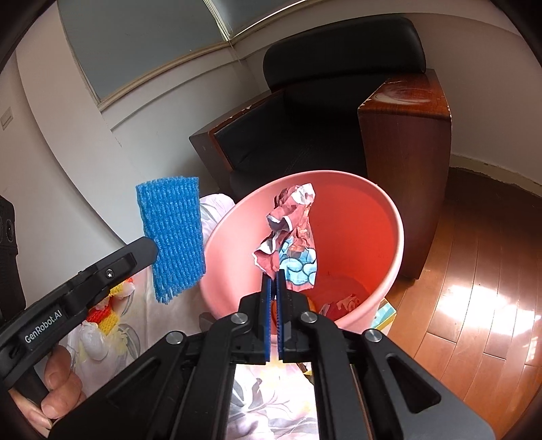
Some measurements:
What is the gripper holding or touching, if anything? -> A crumpled printed wrapper
What is the depth value of the point at (384, 313)? Report lengths in centimeters. -> around 31.4 centimetres
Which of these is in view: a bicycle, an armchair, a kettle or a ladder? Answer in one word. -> Armchair
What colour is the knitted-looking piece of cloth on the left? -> Bright blue
